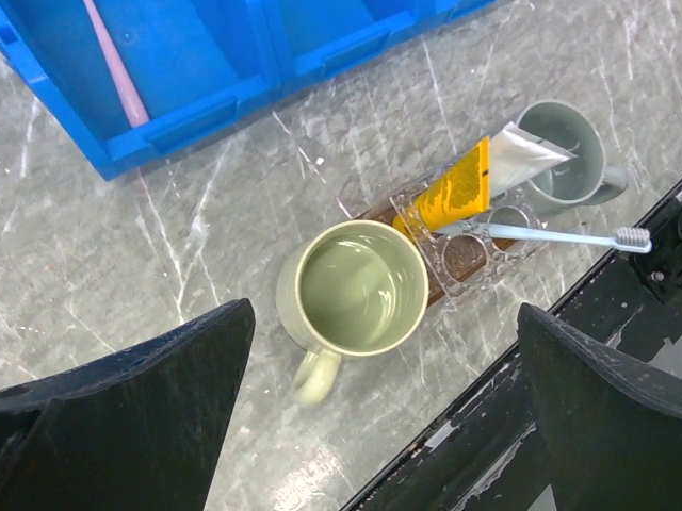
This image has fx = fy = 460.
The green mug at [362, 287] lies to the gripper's left.
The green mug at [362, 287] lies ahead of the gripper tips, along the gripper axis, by 5.7 inches.
